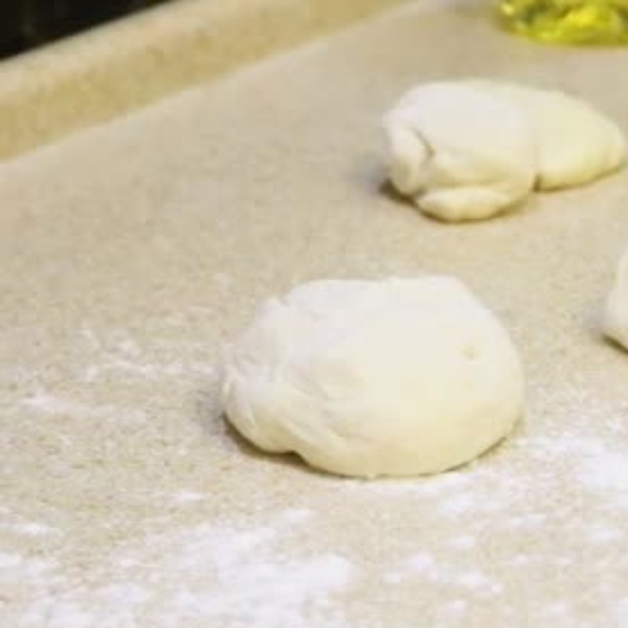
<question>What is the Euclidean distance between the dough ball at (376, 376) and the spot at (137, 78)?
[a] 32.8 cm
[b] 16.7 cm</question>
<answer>a</answer>
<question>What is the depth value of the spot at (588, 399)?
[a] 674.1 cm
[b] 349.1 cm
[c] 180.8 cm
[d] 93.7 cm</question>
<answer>d</answer>
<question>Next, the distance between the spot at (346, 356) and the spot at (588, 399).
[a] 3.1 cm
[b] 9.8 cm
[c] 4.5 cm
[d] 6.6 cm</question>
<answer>b</answer>
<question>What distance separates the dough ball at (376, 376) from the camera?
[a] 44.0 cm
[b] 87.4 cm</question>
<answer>b</answer>
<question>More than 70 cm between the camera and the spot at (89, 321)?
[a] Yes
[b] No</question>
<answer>a</answer>
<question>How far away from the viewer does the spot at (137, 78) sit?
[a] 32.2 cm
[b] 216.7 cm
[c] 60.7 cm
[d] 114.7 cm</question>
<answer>d</answer>
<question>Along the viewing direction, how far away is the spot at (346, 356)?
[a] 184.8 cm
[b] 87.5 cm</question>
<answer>b</answer>
